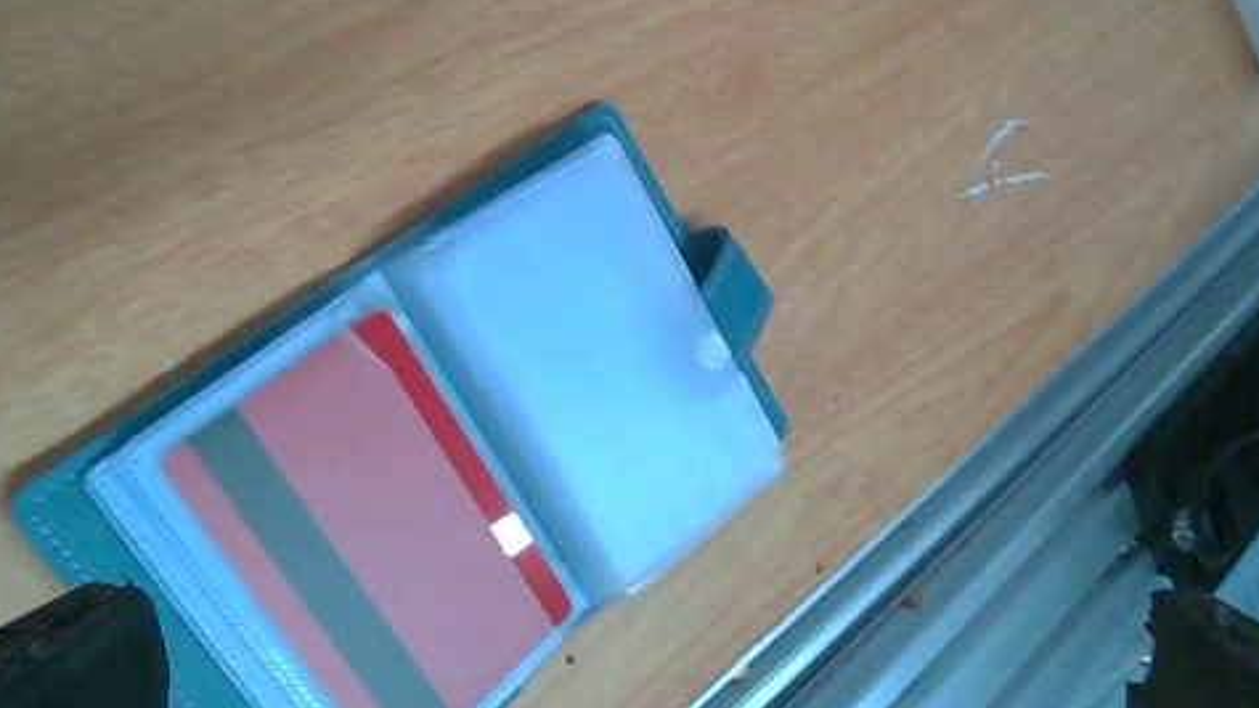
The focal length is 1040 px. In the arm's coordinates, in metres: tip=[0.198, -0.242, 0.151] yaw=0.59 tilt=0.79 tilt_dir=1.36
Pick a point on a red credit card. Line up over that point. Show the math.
Red credit card: pixel (343, 486)
Where the gripper would land: (254, 484)
Gap right in the image: about 0.017 m
Gap up in the image: about -0.001 m
Image right, in the arm's axes = (cos(yaw), sin(yaw)) = (cos(0.59), sin(0.59)) = (0.831, 0.556)
Image up, in the arm's axes = (-sin(yaw), cos(yaw)) = (-0.556, 0.831)
Move = gap right * image right + gap up * image up = 0.017 * (0.831, 0.556) + (-0.001) * (-0.556, 0.831) = (0.015, 0.009) m
New position = tip + move = (0.198, -0.242) + (0.015, 0.009) = (0.213, -0.233) m
Distance to move = sqrt(0.015^2 + 0.009^2) = 0.017 m
Lined up before moving (within 0.02 m)? 0.017 < 0.02, so yes
